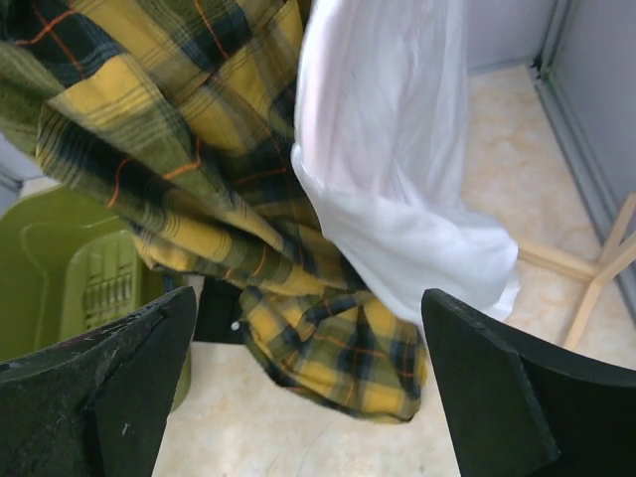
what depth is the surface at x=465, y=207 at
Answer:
23.6 inches.
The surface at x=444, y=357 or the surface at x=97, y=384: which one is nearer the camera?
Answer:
The surface at x=97, y=384.
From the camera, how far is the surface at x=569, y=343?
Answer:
19.0 inches.
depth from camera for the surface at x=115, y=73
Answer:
7.5 inches.
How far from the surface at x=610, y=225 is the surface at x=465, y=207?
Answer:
7.6 inches.
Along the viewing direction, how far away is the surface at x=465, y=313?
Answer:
4.4 inches.
